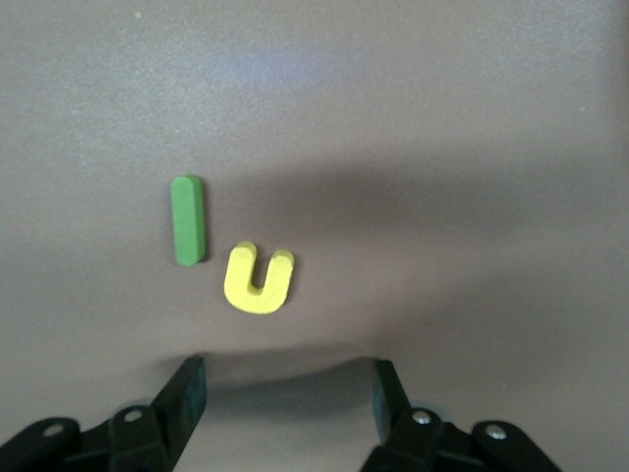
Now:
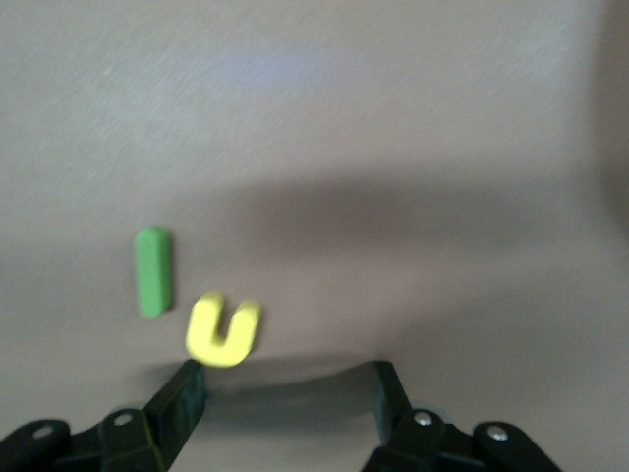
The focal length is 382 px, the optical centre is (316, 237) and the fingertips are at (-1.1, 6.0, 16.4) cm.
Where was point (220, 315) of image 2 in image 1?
[254, 264]
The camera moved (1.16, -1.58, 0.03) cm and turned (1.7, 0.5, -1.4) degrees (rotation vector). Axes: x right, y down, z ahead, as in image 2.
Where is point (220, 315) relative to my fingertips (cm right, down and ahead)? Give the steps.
Match in image 1: (254, 264)
Lens distortion: small
Without the rotation = (254, 264) rotated by (-1.7, -0.5, 1.4) degrees = (250, 274)
Shift in y = 274 − 315 = -41 px
Pixels from centre = 274 − 237 = 37 px
Depth = (focal length × move down − pixels from centre × move ahead) ÷ shift = (382 × (-1.58) − 37 × 0.03) ÷ (-41) = (-603.56 − 1.11) ÷ (-41) = -604.67 ÷ (-41) = 14.7 cm
Right of the camera = (x − centre x) × depth ÷ focal length = (220 − 316) × 14.7 ÷ 382 = -3.7 cm
Down from the camera = (y − centre y) × depth ÷ focal length = (315 − 237) × 14.7 ÷ 382 = 3.0 cm
From the fingertips = (right, down, depth) − fingertips = (-3.7, 3.0, 14.7) − (-1.1, 6.0, 16.4) = (-2.6, -3.0, -1.7) cm
Would closing now pinch that exact spot? no
